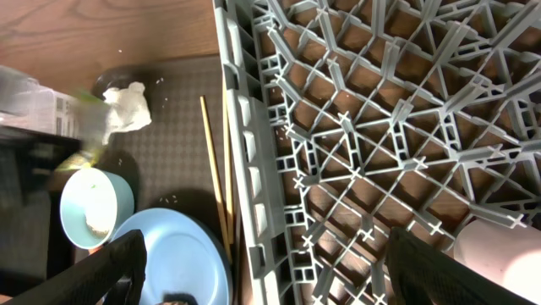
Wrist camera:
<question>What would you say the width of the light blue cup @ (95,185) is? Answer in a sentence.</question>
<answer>Edge to edge, the light blue cup @ (95,185) spans 124 mm.</answer>
